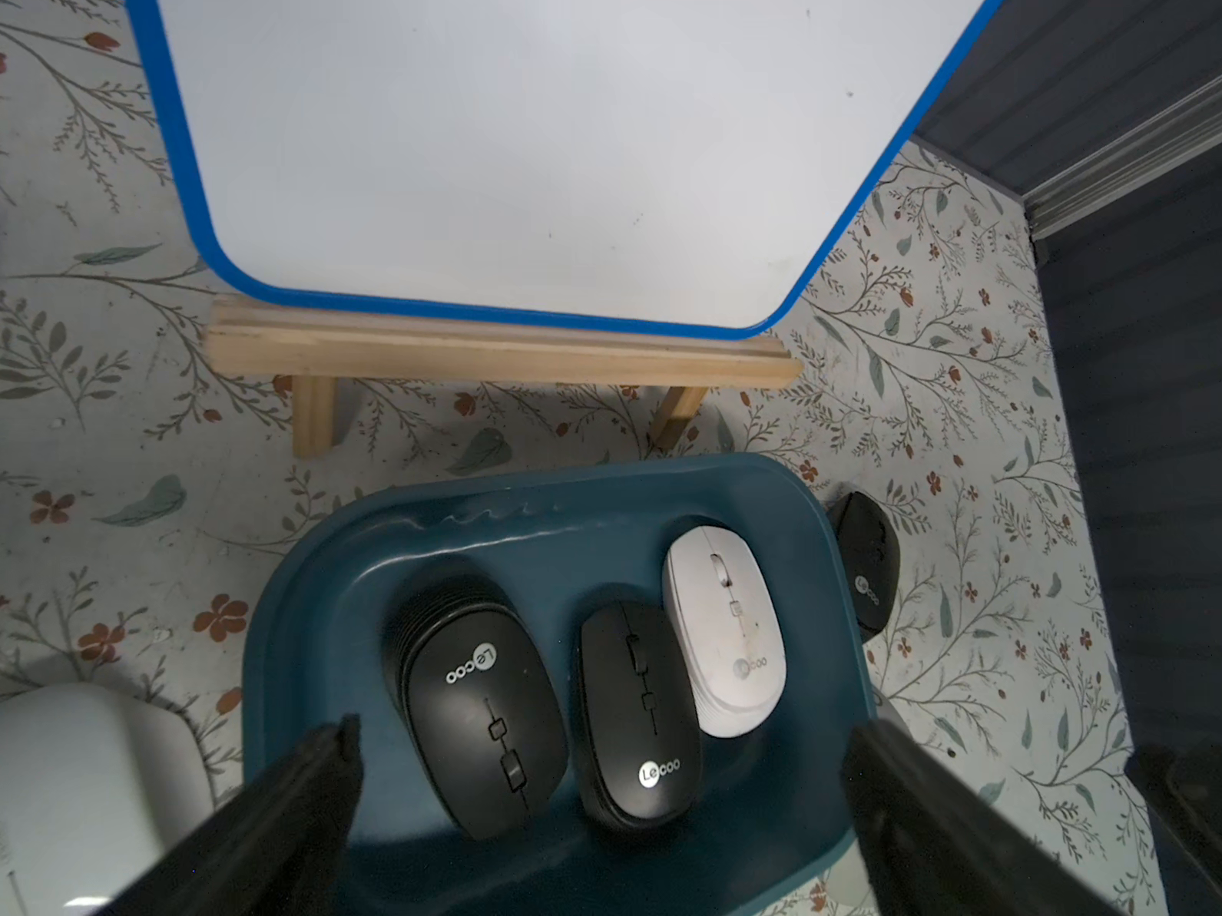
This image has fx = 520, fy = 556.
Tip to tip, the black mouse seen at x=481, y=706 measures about 3.8 inches.
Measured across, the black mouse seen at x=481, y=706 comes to 2.2 inches.
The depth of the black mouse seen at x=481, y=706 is 8.1 inches.
